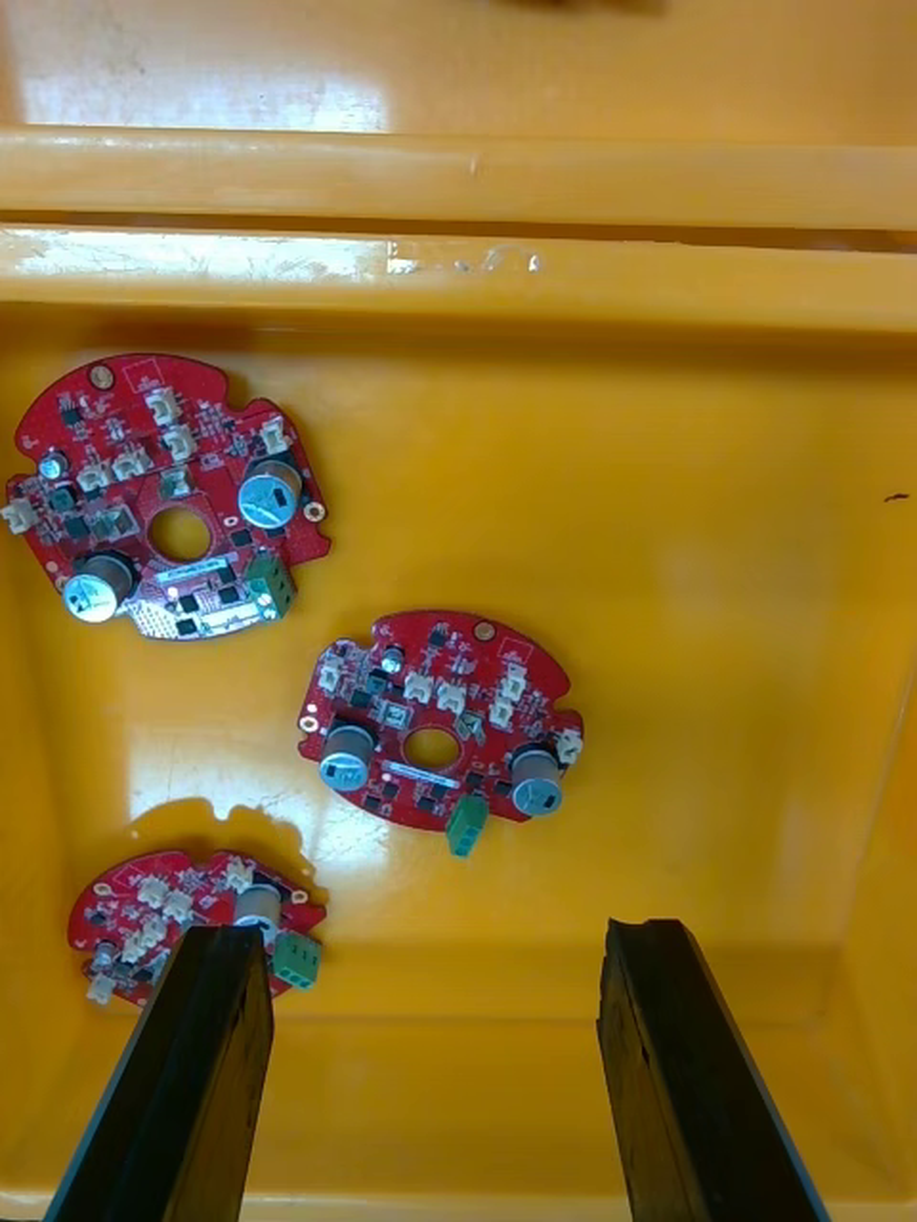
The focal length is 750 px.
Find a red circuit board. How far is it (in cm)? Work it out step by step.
Pixel: (453, 659)
Opposite edges: (300, 720), (581, 720)
Span in pixels = 581 − 300 = 281 px
Real span ≈ 9.4 cm
Distance from the camera = focal length × real span ÷ span in pixels = 750 × 9.4 ÷ 281 = 25.1 cm
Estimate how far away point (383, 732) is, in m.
0.253
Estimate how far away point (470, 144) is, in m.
0.147
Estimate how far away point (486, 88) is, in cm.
19.7
